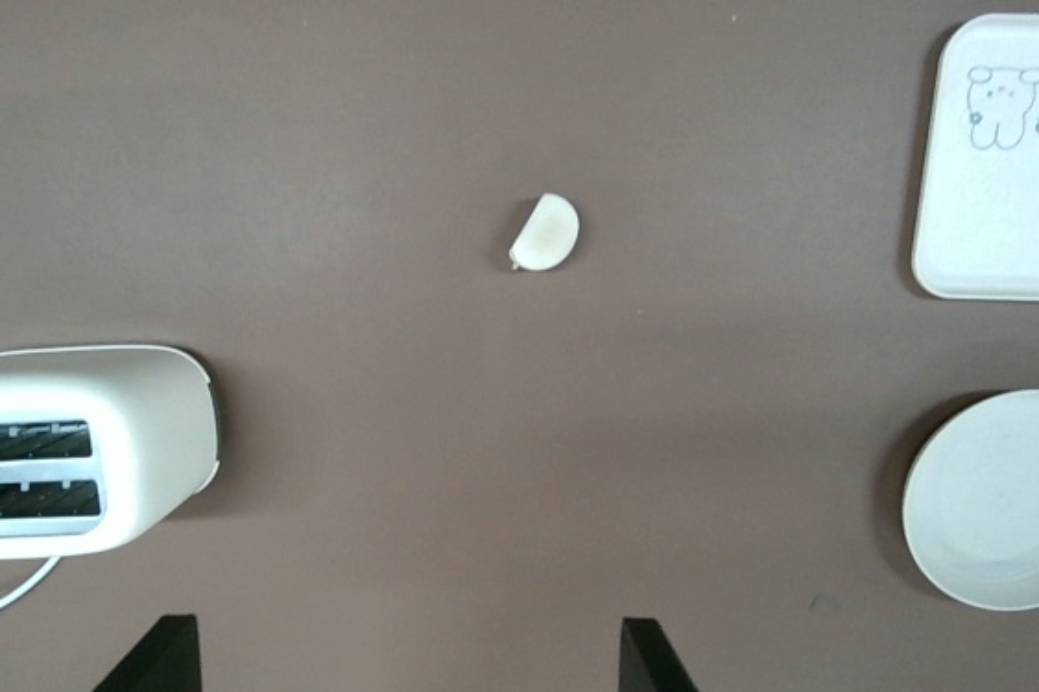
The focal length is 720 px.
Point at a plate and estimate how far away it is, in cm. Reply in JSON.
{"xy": [971, 493], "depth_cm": 63.1}
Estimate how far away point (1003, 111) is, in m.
0.574
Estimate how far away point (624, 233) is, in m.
0.603
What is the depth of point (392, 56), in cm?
57.9
